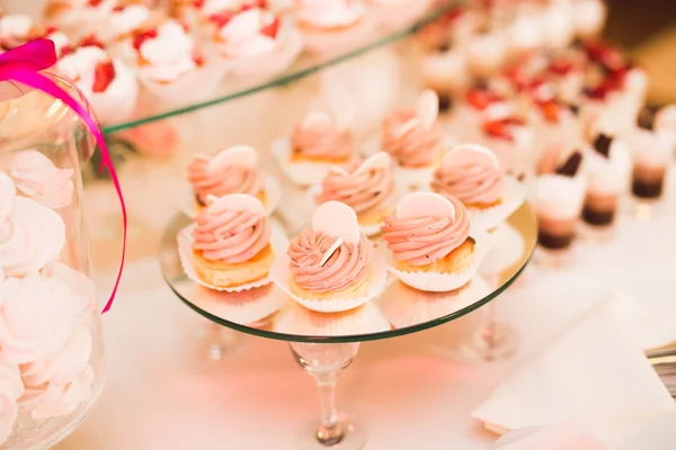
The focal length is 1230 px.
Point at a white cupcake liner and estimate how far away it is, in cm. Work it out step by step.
Location: (336, 303)
Edge pixels: (273, 280), (383, 288)
Size in the image = sqrt((383 - 273)**2 + (288 - 280)**2) = 110 px
Actual size ~ 6.9 cm
Distance = focal length * actual size / size in the image = 1230 * 6.9 / 110 = 77.2 cm
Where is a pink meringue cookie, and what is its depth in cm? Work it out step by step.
Location: (61, 361)
Edge pixels: (26, 385), (90, 340)
Size in the image = sqrt((90 - 26)**2 + (385 - 340)**2) = 78 px
Actual size ~ 4.4 cm
Distance = focal length * actual size / size in the image = 1230 * 4.4 / 78 = 69.4 cm
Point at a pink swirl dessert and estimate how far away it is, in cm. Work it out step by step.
Location: (432, 242)
Edge pixels: (387, 242), (473, 242)
Size in the image = 473 - 387 = 86 px
Actual size ~ 5.4 cm
Distance = focal length * actual size / size in the image = 1230 * 5.4 / 86 = 77.2 cm
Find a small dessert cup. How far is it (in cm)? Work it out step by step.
Location: (558, 216)
Edge pixels: (551, 266), (562, 174)
Size in the image = sqrt((562 - 551)**2 + (266 - 174)**2) = 93 px
Actual size ~ 7.0 cm
Distance = focal length * actual size / size in the image = 1230 * 7.0 / 93 = 92.6 cm
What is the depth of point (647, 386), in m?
0.775
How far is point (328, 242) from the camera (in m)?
0.750
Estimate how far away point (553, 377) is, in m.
0.796
